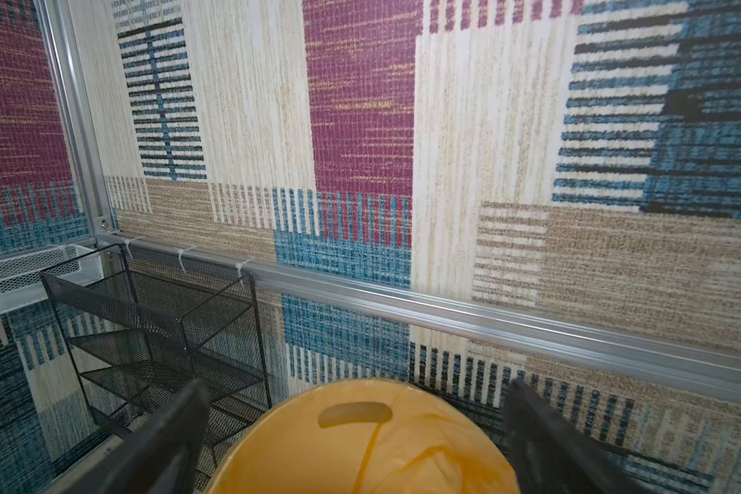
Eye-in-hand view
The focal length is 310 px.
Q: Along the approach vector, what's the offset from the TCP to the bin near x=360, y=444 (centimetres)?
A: Roughly 17.0 centimetres
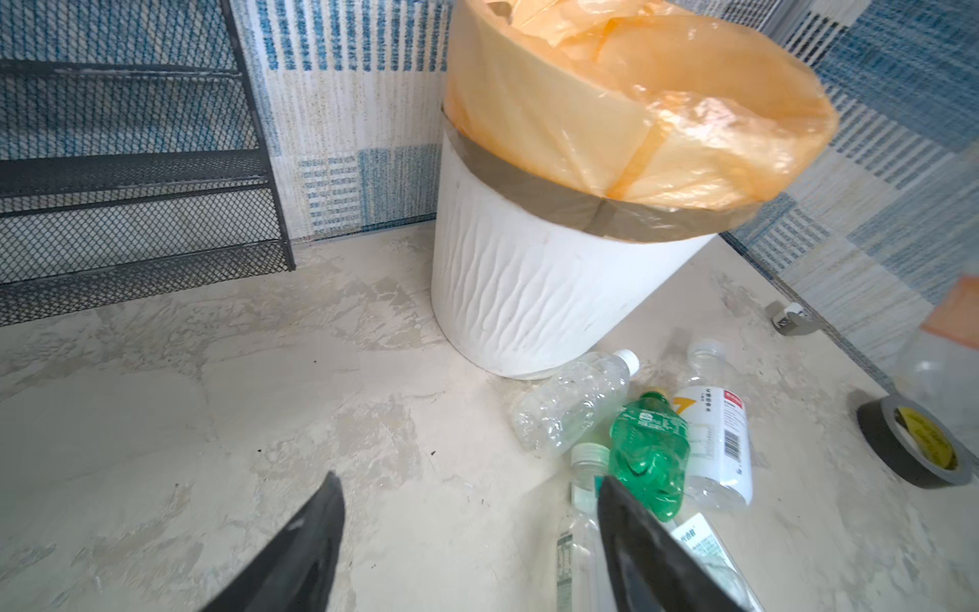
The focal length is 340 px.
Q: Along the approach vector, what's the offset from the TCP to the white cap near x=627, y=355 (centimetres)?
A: Roughly 26.3 centimetres
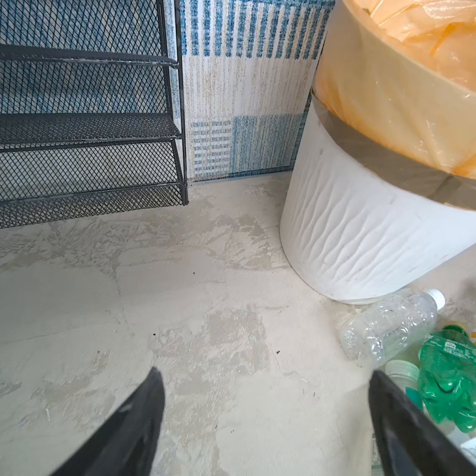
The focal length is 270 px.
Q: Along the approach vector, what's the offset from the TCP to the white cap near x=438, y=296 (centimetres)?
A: Roughly 23.7 centimetres
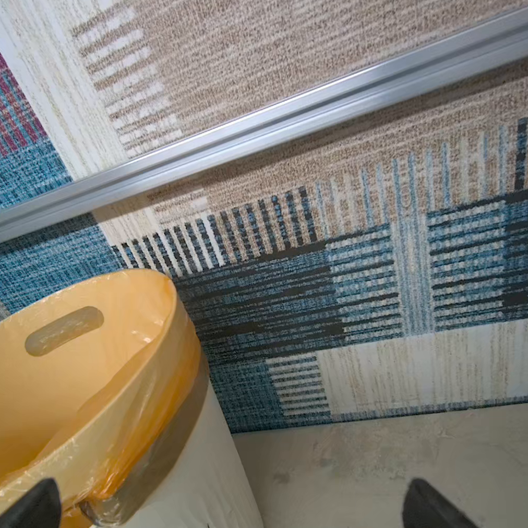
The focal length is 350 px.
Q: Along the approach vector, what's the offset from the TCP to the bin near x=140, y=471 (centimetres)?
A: Roughly 7.8 centimetres
